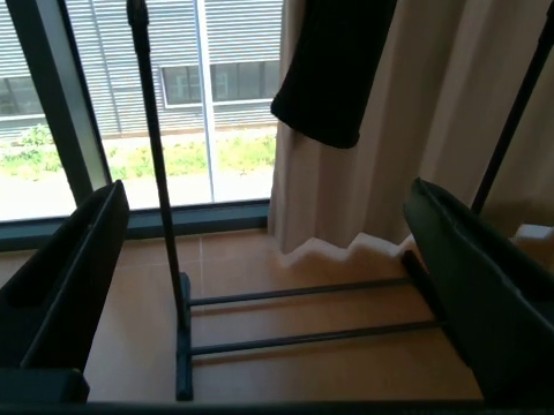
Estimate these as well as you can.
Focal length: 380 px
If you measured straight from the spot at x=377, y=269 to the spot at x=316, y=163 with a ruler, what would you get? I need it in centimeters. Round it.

Approximately 43 centimeters.

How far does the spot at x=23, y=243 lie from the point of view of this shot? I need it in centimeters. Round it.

That's 122 centimeters.

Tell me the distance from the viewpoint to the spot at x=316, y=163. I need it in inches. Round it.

Approximately 45 inches.

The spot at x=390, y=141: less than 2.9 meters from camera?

yes

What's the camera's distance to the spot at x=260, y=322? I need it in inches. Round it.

I'd say 43 inches.

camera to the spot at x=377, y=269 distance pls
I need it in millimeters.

1293 millimeters or so.

